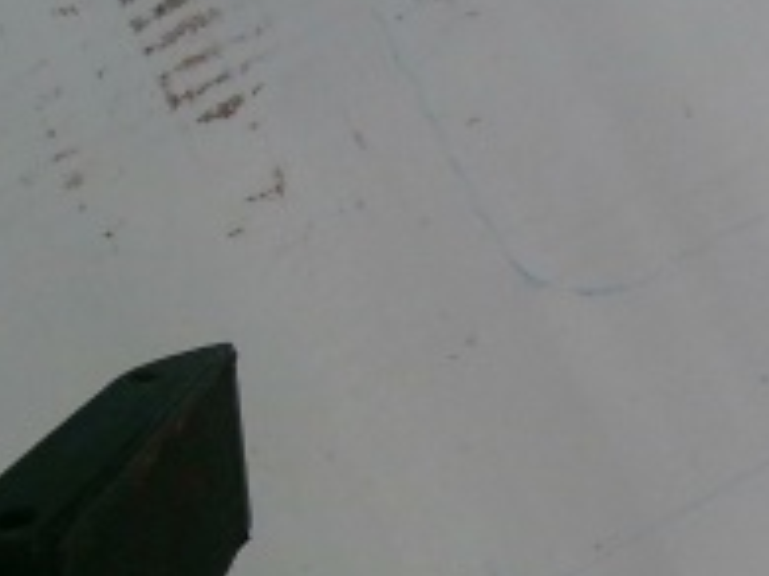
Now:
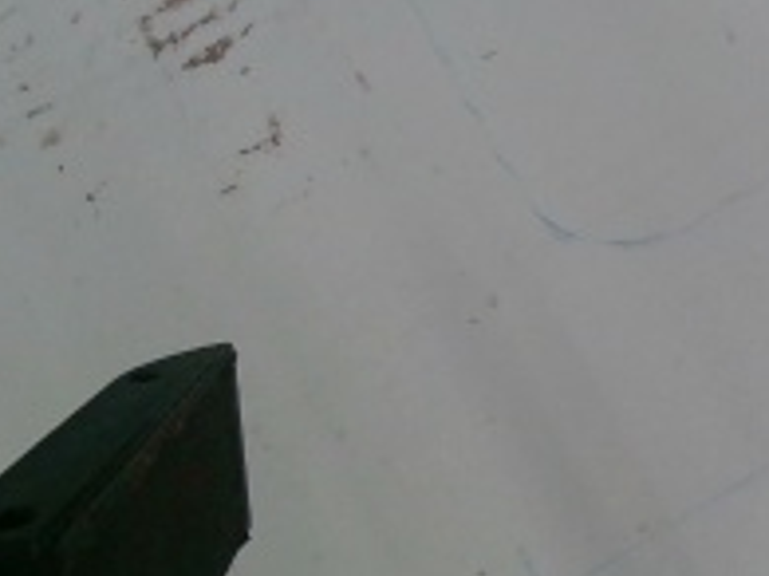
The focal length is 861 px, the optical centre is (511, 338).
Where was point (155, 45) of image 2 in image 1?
[173, 100]
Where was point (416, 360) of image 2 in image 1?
[400, 391]
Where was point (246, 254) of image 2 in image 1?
[250, 291]
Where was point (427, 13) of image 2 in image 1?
[420, 81]
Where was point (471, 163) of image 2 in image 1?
[455, 216]
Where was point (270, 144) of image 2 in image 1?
[274, 192]
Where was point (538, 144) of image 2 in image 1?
[515, 201]
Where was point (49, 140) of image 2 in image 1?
[72, 181]
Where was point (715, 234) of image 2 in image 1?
[670, 287]
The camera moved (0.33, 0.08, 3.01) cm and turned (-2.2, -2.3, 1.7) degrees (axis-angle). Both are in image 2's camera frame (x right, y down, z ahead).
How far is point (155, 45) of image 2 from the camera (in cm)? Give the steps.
In image 1: (173, 100)
Lens distortion: small
Without the rotation = (173, 100) rotated by (2.2, 2.3, -1.7) degrees = (201, 78)
Parallax in x = 201 − 155 = 46 px
Pixels from centre = 201 − 511 = -310 px
Depth = (focal length × move right − pixels from centre × move ahead) / parallax = (861 × 0.33 − (-310) × 3.01) / 46 = (284.13 − (-933.1)) / 46 = 1217.23 / 46 = 26.5 cm
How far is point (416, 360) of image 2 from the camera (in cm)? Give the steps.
In image 1: (400, 391)
Lens distortion: small
Without the rotation = (400, 391) rotated by (2.2, 2.3, -1.7) degrees = (436, 360)
Parallax in x = 436 − 416 = 20 px
Pixels from centre = 436 − 511 = -75 px
Depth = (focal length × move right − pixels from centre × move ahead) / parallax = (861 × 0.33 − (-75) × 3.01) / 20 = (284.13 − (-225.75)) / 20 = 509.88 / 20 = 25.5 cm
